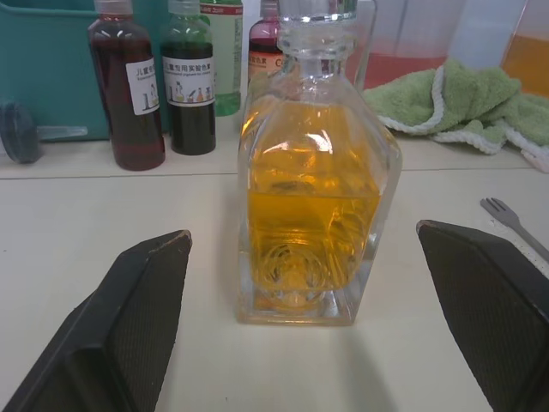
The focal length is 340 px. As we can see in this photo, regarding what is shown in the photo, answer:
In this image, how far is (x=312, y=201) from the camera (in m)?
0.116

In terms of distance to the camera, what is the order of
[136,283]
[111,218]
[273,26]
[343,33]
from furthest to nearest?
[273,26] > [111,218] > [343,33] > [136,283]

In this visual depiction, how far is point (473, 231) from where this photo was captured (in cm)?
8.2

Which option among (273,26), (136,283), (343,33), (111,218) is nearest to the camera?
(136,283)

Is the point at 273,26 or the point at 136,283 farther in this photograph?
the point at 273,26

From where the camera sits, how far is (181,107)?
0.848 ft

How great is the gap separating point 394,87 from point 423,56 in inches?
3.07

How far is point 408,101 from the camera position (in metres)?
0.334

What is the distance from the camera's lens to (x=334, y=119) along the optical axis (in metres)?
0.115

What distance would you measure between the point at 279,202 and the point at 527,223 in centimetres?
20.3

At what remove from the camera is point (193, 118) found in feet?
0.870

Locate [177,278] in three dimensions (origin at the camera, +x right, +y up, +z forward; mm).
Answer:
(-25, -19, 87)

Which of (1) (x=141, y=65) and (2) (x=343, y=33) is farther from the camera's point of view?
(1) (x=141, y=65)

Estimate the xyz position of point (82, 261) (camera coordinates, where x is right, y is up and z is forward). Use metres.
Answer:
(-0.099, -0.029, 0.174)

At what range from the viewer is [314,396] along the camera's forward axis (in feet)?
0.402

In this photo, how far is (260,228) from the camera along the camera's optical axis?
122 mm

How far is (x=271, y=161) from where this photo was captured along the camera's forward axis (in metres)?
0.110

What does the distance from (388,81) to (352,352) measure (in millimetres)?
338

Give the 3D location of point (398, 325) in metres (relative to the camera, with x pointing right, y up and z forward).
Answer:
(0.055, -0.053, 0.150)

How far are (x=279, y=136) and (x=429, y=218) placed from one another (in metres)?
0.158

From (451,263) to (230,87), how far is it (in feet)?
1.018

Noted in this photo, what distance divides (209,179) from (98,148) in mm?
110

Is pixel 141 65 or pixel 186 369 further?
pixel 141 65
